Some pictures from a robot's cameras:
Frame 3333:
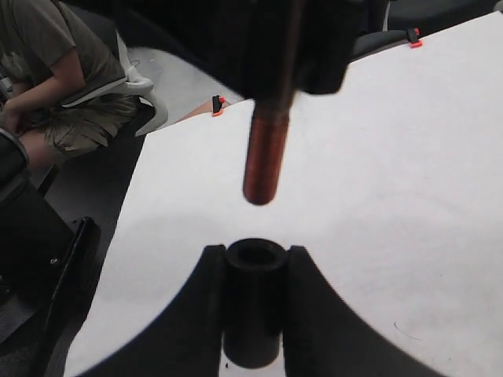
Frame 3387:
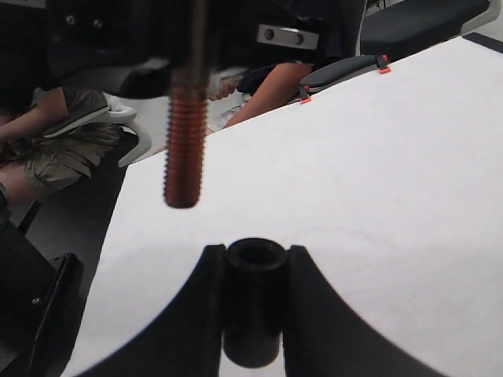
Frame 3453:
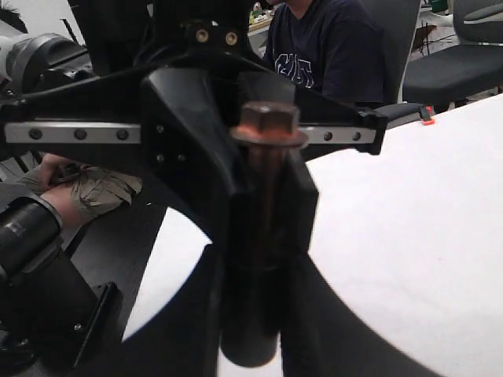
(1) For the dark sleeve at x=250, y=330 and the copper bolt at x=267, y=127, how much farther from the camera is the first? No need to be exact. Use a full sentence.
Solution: The depth of the dark sleeve at x=250, y=330 exceeds that of the copper bolt at x=267, y=127 by 2 centimeters.
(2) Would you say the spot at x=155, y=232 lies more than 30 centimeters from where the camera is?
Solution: yes
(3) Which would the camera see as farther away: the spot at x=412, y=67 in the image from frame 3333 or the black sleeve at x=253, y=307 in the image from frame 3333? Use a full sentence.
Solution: Of the spot at x=412, y=67 in the image from frame 3333 and the black sleeve at x=253, y=307 in the image from frame 3333, the more remote from the camera is the spot at x=412, y=67 in the image from frame 3333.
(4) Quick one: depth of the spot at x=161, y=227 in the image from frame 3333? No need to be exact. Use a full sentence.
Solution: In camera coordinates, the spot at x=161, y=227 in the image from frame 3333 has a depth of 45 centimeters.
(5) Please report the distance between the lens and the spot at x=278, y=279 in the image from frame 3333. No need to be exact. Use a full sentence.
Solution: Relative to the camera, the spot at x=278, y=279 in the image from frame 3333 sits at a depth of 11 centimeters.
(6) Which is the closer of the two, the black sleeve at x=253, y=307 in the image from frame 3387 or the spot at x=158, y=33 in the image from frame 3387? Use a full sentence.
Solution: For the black sleeve at x=253, y=307 in the image from frame 3387 versus the spot at x=158, y=33 in the image from frame 3387, closer to the camera is the spot at x=158, y=33 in the image from frame 3387.
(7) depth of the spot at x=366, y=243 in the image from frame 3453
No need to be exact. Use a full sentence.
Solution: From the look of it, the spot at x=366, y=243 in the image from frame 3453 is 42 centimeters from the camera.
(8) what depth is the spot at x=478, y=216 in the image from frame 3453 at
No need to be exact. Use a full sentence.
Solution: Measured from the camera, the spot at x=478, y=216 in the image from frame 3453 is 40 centimeters away.
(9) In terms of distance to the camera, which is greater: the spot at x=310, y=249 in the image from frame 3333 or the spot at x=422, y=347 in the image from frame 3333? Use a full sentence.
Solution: Of the spot at x=310, y=249 in the image from frame 3333 and the spot at x=422, y=347 in the image from frame 3333, the one farther from the camera is the spot at x=310, y=249 in the image from frame 3333.
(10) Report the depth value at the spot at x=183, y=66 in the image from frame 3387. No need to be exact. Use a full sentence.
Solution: The scene depth at the spot at x=183, y=66 in the image from frame 3387 is 8 centimeters.
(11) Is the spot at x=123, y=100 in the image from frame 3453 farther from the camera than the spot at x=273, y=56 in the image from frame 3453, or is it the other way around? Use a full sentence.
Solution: Measured from the camera, the farther of the spot at x=123, y=100 in the image from frame 3453 and the spot at x=273, y=56 in the image from frame 3453 is the spot at x=273, y=56 in the image from frame 3453.
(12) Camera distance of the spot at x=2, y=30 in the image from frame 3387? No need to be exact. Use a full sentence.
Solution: The spot at x=2, y=30 in the image from frame 3387 lies at roughly 13 centimeters from the camera.
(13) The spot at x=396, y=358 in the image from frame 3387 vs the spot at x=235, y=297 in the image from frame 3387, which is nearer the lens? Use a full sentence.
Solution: Out of the spot at x=396, y=358 in the image from frame 3387 and the spot at x=235, y=297 in the image from frame 3387, closest to the camera is the spot at x=396, y=358 in the image from frame 3387.
